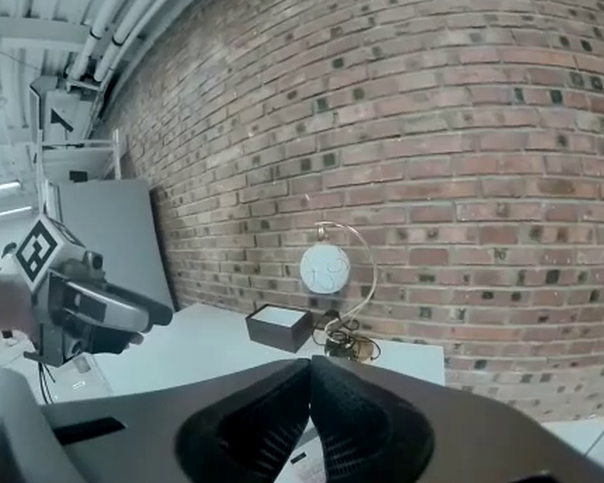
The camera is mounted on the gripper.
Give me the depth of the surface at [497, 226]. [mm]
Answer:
about 410mm
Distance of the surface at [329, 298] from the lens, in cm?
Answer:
about 69.9cm
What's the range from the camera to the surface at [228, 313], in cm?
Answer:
about 96.2cm
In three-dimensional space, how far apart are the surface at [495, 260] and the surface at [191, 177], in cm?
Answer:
about 120.7cm
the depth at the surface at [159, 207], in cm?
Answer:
about 117.5cm
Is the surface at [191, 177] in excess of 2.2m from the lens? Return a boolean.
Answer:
false
